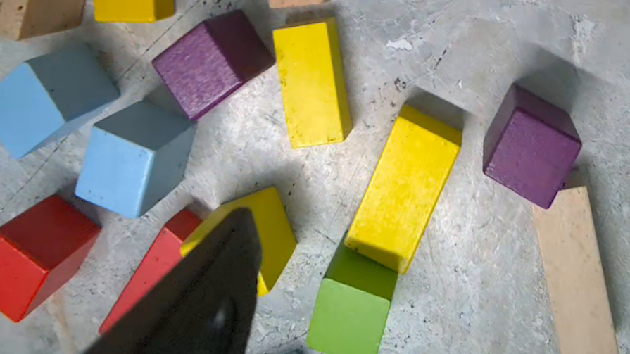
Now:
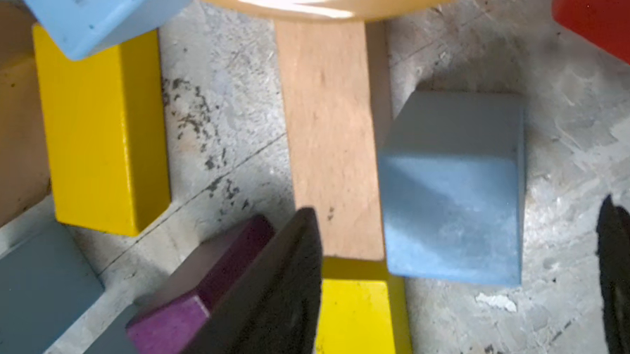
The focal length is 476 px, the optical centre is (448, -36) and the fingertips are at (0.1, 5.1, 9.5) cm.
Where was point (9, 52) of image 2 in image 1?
out of view
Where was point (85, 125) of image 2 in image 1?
out of view
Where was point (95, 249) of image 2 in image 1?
[113, 62]
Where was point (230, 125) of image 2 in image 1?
out of view
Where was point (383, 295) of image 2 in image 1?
[324, 31]
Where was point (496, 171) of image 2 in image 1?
out of view
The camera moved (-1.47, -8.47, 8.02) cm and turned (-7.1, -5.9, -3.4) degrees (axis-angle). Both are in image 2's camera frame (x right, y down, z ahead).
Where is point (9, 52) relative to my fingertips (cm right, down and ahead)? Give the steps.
In image 1: out of view, so can't triangulate
Estimated depth ≈ 13.1 cm
Right of the camera ≈ -12.2 cm
Down from the camera ≈ 2.3 cm
From the fingertips = (right, down, depth) - fingertips = (-12.2, 2.3, 13.1) - (0.1, 5.1, 9.5) = (-12.3, -2.8, 3.6) cm
Between the fingers? no
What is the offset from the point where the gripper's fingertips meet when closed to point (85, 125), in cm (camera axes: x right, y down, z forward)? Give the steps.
In image 1: out of view, so can't triangulate
Estimated depth ≈ 13.4 cm
Right of the camera ≈ -10.3 cm
Down from the camera ≈ 4.3 cm
From the fingertips = (right, down, depth) - fingertips = (-10.3, 4.3, 13.4) - (0.1, 5.1, 9.5) = (-10.4, -0.8, 3.9) cm
Between the fingers? no
